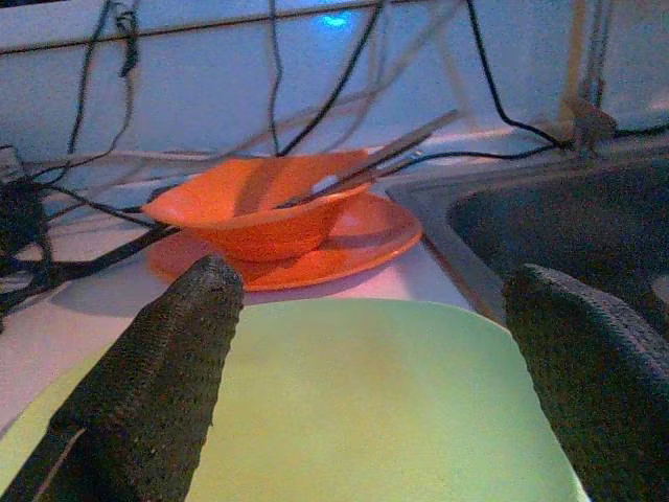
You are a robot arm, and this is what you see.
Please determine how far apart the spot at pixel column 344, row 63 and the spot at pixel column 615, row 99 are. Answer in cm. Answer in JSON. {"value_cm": 36.9}
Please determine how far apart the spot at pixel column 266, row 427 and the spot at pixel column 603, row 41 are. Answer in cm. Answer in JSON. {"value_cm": 53.3}
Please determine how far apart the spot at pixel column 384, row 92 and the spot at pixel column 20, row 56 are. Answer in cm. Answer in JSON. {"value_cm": 40.4}
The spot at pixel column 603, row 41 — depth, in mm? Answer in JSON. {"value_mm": 466}
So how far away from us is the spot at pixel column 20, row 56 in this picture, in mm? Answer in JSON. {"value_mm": 450}
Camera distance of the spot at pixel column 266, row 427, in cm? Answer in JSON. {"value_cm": 19.3}
